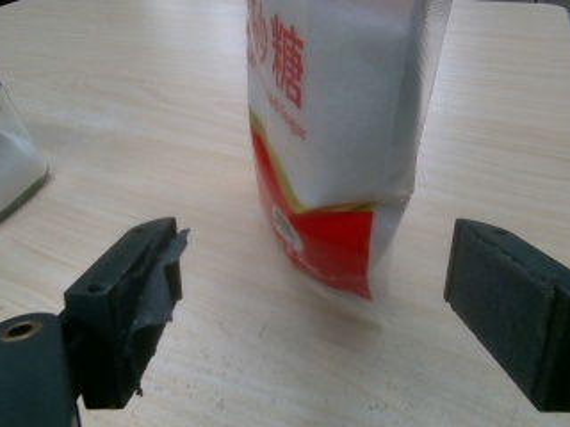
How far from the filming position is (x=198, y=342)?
0.557 ft

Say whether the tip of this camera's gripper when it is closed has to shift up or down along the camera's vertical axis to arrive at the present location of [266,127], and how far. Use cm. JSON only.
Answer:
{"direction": "up", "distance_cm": 4.0}

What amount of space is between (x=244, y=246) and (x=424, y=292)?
93 millimetres

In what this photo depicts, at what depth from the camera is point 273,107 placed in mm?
136

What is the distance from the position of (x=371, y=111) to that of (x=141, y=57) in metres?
0.382

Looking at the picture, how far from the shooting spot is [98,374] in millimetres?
64

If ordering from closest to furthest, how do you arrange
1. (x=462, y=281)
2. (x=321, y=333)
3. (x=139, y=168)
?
(x=462, y=281) < (x=321, y=333) < (x=139, y=168)

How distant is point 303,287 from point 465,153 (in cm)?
14.9

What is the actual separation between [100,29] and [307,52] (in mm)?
492

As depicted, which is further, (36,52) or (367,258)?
(36,52)

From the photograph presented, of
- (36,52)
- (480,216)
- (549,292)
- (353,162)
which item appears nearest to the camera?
(549,292)

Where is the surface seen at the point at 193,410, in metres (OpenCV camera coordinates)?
(-0.036, 0.076, 0.149)

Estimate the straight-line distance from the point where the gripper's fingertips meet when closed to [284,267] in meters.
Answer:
0.087

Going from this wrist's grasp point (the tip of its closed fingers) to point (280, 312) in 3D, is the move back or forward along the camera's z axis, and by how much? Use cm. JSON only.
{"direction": "forward", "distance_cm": 6.6}

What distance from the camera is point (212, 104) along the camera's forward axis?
12.82 inches

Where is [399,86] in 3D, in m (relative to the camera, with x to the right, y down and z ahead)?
(0.028, -0.031, 0.096)

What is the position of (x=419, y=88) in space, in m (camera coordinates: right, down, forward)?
(0.034, -0.032, 0.099)

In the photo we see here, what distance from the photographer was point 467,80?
329 mm

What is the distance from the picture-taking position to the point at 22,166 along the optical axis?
23.7 cm

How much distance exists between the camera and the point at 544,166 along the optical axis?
243 mm

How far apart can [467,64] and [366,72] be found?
0.309m

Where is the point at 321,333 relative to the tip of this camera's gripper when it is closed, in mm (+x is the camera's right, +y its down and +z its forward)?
(9, 46, 57)

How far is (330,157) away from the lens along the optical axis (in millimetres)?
117

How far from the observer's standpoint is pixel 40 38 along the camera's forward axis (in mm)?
480

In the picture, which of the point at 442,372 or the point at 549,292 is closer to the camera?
the point at 549,292

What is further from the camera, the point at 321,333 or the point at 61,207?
the point at 61,207

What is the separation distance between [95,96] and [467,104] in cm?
32.1
